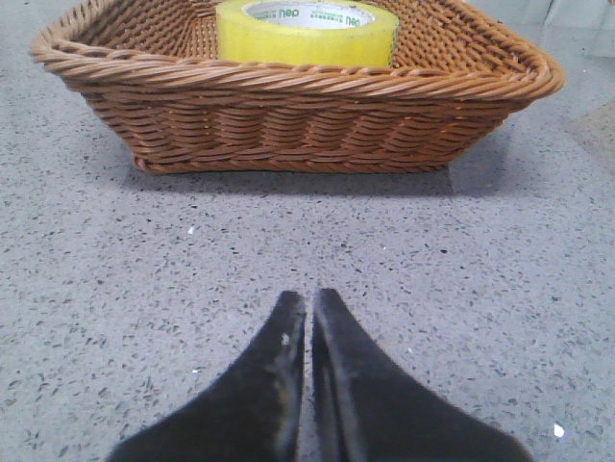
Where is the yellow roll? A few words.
In the wicker container

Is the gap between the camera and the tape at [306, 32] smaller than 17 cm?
no

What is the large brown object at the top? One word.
Basket

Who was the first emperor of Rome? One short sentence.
Augustus was the first emperor of Rome.

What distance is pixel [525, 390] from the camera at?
Pixel [525, 390] appears at a camera distance of 15.7 cm.

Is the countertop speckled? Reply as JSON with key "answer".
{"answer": "yes"}

